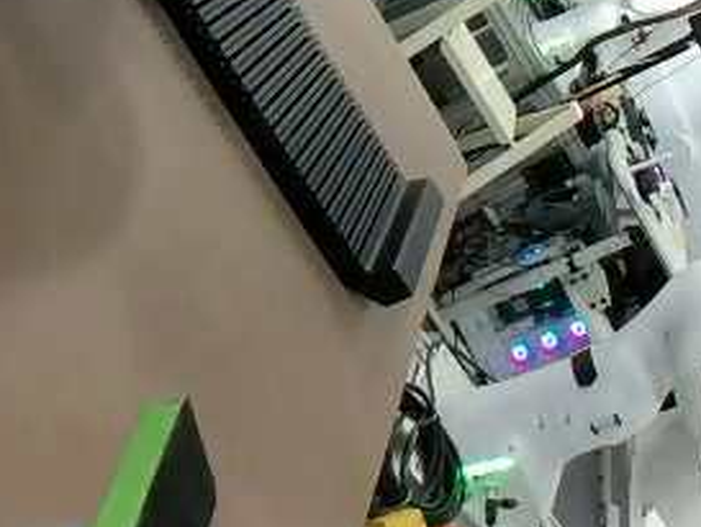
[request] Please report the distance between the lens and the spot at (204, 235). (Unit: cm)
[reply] 62.3 centimetres.
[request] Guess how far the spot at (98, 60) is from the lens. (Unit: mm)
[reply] About 587 millimetres from the camera.
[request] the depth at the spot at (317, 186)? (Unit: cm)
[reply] 73.9 centimetres.
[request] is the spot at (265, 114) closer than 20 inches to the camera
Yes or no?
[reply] No
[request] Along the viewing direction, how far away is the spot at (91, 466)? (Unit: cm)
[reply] I'd estimate 45.9 centimetres.
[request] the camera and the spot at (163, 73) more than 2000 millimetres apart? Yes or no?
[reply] No
